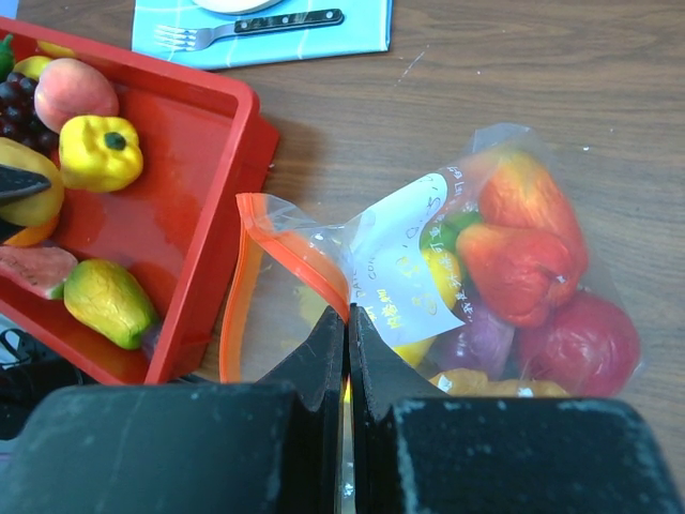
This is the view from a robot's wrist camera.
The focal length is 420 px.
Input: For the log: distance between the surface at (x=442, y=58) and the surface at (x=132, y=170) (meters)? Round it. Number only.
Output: 0.33
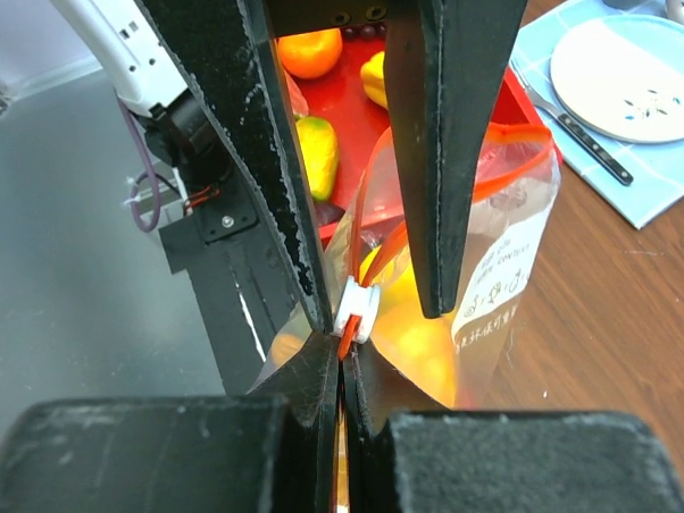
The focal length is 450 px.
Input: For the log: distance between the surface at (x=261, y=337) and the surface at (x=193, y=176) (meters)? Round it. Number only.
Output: 0.21
